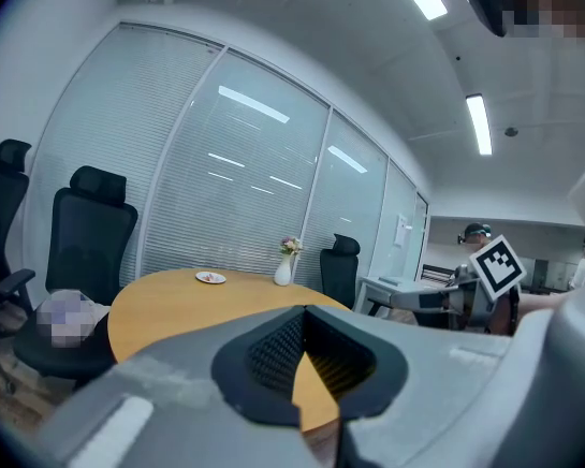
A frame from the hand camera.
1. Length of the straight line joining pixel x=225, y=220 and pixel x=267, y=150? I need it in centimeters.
58.2cm
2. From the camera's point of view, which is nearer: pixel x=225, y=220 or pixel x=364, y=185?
pixel x=225, y=220
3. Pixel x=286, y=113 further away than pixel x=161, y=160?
yep
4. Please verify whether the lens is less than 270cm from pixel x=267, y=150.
yep
